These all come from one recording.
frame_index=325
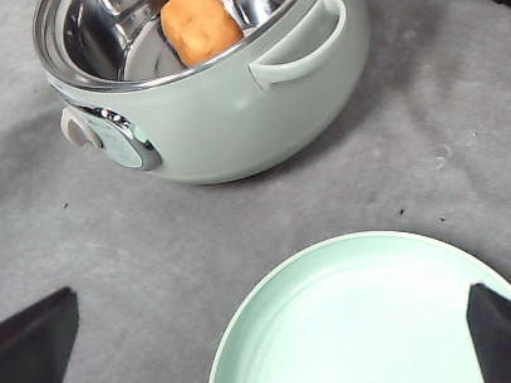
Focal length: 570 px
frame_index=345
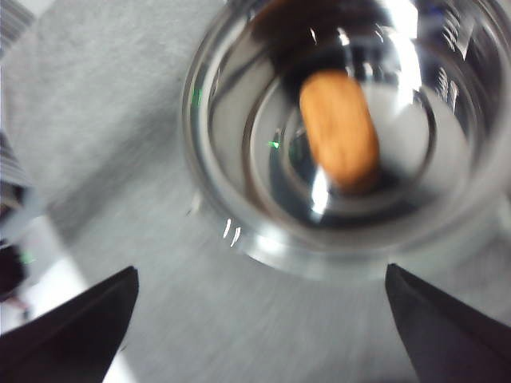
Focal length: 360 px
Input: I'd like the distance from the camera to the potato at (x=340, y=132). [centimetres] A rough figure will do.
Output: 27
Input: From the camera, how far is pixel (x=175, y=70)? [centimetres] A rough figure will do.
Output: 47
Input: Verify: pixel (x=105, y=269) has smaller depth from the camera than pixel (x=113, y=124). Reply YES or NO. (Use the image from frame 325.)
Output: NO.
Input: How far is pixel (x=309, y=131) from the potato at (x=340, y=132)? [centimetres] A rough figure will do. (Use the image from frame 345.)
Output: 3
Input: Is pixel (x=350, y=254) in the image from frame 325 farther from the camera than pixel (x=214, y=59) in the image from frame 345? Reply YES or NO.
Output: YES.
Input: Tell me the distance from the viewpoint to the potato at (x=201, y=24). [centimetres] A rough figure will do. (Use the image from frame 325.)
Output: 43
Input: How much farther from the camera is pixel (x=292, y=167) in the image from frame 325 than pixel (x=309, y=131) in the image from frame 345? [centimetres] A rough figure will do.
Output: 17
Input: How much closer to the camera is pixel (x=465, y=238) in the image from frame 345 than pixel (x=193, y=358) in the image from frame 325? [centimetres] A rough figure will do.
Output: 20
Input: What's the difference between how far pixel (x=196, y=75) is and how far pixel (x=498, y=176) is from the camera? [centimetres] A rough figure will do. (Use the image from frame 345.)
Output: 10
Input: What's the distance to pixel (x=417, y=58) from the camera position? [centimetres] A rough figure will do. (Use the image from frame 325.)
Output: 46
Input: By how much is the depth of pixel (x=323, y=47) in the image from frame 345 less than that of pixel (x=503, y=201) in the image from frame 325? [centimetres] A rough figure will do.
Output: 6
